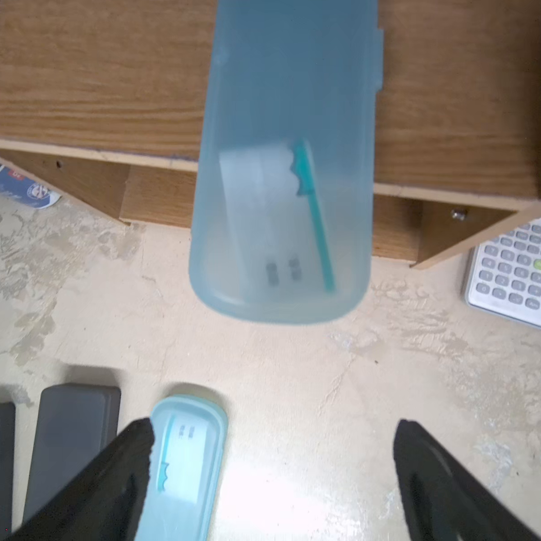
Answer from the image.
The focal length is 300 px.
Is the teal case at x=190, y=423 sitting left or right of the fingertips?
Easy: left.
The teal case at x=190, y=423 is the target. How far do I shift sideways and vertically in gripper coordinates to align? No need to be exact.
Go 8 cm left and 16 cm down.
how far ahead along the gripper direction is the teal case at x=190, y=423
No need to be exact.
Close to 13 cm.
